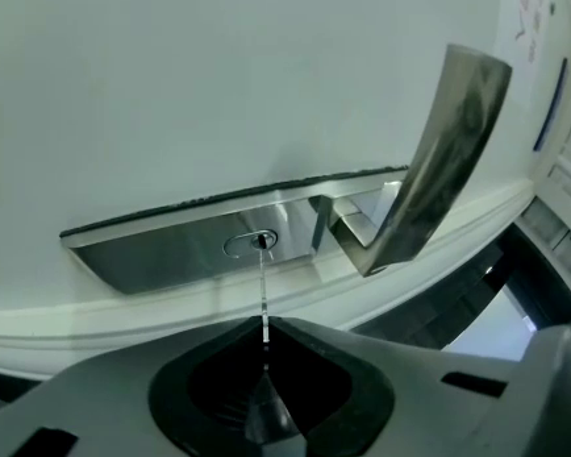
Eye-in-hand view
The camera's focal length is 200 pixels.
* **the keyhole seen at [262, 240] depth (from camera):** 13.5 cm.
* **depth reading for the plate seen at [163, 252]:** 11.2 cm.
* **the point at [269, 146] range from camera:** 10.4 cm.
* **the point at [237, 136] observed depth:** 9.3 cm.
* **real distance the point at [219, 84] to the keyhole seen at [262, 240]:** 9.6 cm.
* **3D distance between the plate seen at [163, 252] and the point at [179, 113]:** 8.4 cm.
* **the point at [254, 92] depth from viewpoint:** 8.1 cm.
